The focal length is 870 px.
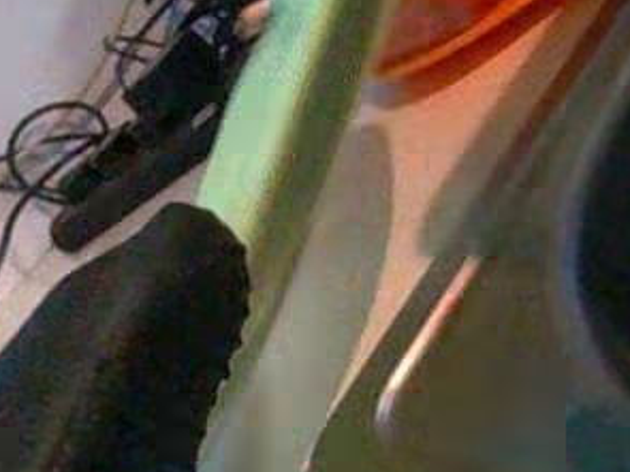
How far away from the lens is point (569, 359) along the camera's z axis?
202 mm

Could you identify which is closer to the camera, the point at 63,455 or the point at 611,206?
the point at 63,455

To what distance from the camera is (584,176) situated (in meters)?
0.25

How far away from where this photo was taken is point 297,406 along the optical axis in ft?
0.90

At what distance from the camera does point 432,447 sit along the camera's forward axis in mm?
216

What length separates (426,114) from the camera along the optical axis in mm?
352

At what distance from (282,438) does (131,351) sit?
20.4cm

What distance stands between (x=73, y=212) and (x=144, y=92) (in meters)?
0.14

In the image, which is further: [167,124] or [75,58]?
[75,58]

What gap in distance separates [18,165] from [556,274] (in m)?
0.68

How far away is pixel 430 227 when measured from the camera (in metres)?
0.29

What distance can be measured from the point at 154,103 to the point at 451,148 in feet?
1.16

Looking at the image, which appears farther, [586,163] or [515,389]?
[586,163]

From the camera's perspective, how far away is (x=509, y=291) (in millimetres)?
236

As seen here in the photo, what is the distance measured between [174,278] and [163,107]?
0.56m

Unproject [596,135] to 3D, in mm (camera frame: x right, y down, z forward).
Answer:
(89, -32, 262)

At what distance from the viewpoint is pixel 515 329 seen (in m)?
0.22

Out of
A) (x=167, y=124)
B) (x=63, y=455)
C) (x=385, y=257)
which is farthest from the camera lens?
(x=167, y=124)

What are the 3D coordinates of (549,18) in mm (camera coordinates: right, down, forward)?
(94, -88, 332)

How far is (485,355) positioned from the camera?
225mm

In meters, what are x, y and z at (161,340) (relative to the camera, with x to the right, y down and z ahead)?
(-0.013, 0.009, 0.078)

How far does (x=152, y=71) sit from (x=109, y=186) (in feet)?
0.37

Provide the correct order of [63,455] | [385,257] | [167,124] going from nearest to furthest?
[63,455] → [385,257] → [167,124]
